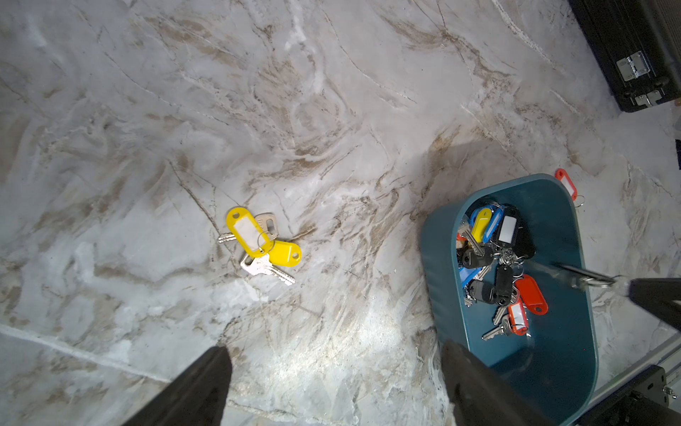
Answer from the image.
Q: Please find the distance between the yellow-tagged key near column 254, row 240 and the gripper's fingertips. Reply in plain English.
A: The separation between the fingertips and the yellow-tagged key near column 254, row 240 measures 14.4 centimetres.
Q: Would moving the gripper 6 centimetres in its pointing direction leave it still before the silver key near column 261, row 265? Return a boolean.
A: true
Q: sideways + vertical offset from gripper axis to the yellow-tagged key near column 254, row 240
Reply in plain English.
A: To center the yellow-tagged key near column 254, row 240 on the tool axis, the gripper moves 7.4 centimetres to the left and 2.3 centimetres down.
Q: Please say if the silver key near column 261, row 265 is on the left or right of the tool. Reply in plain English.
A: The side of the gripper that the silver key near column 261, row 265 is on is the left.
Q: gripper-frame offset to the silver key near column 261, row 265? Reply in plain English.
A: The TCP reaches the silver key near column 261, row 265 after a tool-frame translation of 7.1 centimetres to the left, 4.7 centimetres down and 12.0 centimetres forward.
